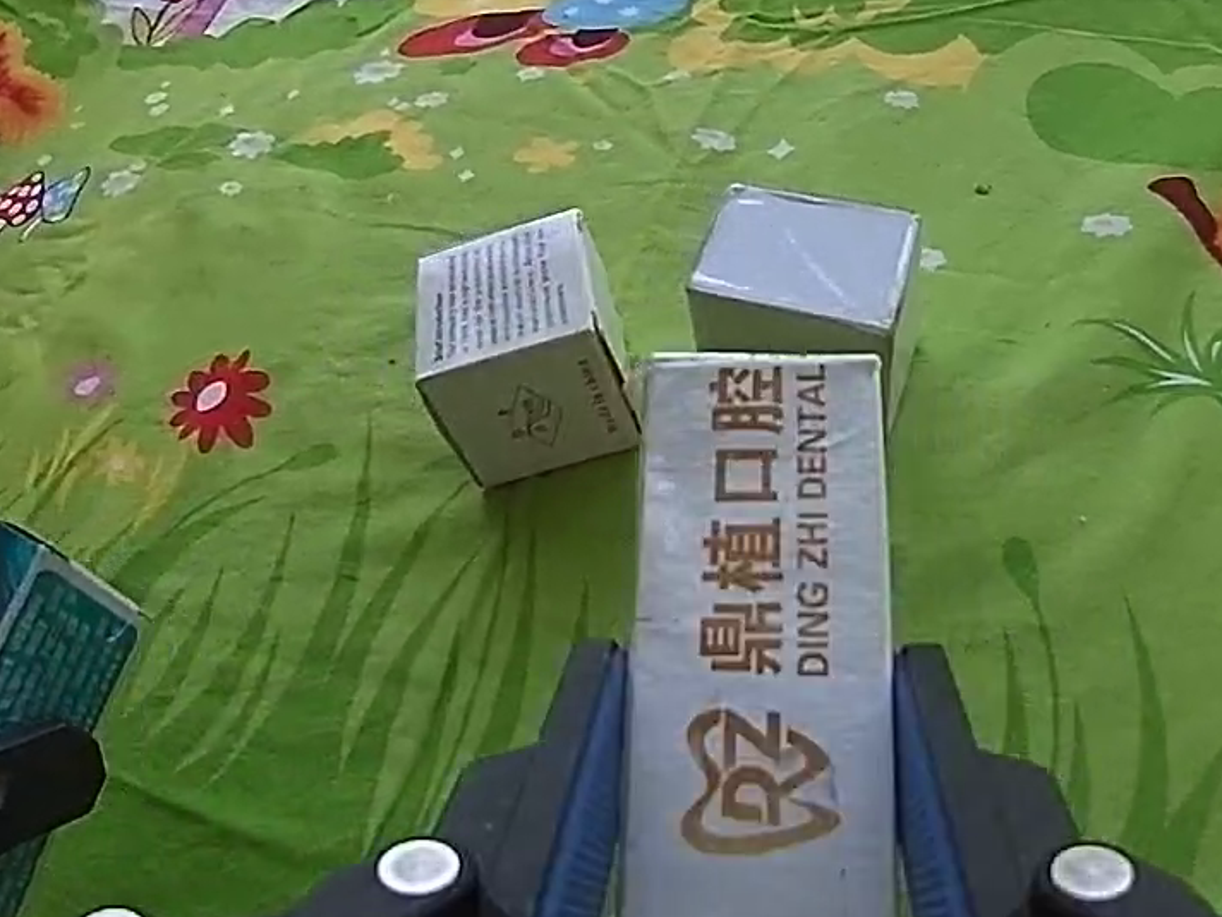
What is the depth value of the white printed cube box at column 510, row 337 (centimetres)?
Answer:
21.1
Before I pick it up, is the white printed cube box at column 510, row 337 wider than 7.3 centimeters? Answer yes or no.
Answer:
no
